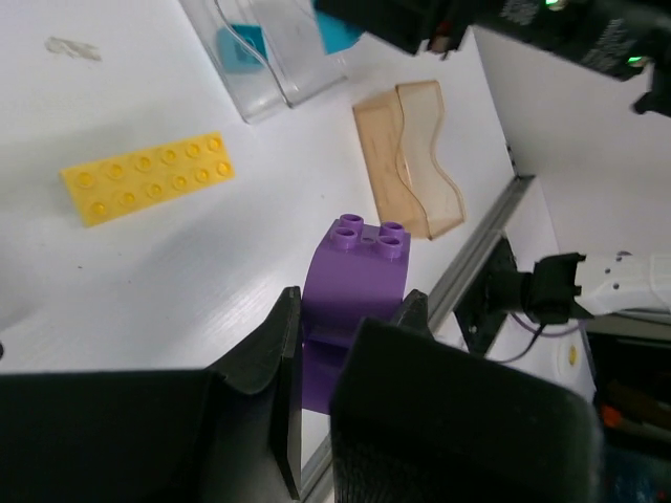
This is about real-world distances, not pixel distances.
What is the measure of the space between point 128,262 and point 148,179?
3.20 inches

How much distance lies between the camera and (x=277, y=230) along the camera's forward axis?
0.374m

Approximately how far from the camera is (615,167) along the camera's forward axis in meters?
0.689

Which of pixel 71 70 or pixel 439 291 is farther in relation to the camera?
pixel 439 291

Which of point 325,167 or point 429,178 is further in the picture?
point 429,178

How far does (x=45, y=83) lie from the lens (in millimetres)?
255

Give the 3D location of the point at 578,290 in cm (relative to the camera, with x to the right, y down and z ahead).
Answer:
(29.5, 4.3, 49.7)

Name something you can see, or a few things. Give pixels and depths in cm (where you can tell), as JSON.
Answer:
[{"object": "purple brick", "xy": [356, 278], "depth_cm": 13.3}, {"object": "yellow brick", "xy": [147, 181], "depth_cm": 23.2}, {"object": "amber bin", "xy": [410, 157]}, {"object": "counter", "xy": [210, 262], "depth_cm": 32.9}]

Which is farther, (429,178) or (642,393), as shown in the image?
(642,393)

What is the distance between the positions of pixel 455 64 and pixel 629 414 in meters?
4.364

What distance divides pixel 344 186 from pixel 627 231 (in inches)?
23.90

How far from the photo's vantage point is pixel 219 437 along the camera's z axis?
39 millimetres

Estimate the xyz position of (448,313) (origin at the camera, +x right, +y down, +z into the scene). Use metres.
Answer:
(0.151, 0.078, 0.551)

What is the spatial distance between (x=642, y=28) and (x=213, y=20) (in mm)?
298

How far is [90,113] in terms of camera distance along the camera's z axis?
0.892 feet

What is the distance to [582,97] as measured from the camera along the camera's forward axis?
65.6 cm

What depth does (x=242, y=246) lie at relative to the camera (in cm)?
35.0

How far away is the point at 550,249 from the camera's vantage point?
2.693 ft
